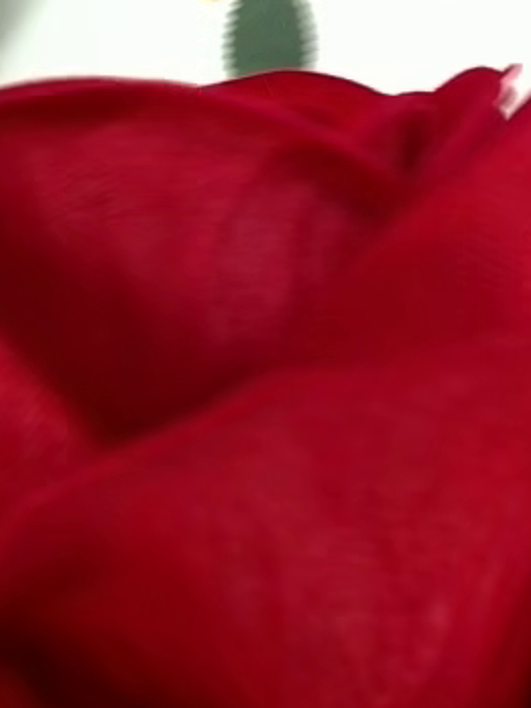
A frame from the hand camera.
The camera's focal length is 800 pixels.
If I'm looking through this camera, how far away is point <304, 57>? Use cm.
About 26.1 centimetres from the camera.

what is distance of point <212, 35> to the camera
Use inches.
Estimated at 10.5 inches.

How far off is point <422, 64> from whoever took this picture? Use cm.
That's 25.9 centimetres.

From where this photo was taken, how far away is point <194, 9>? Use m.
About 0.266 metres from the camera.

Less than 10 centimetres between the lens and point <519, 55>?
No.

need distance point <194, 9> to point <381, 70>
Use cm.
Just about 6.6 centimetres.

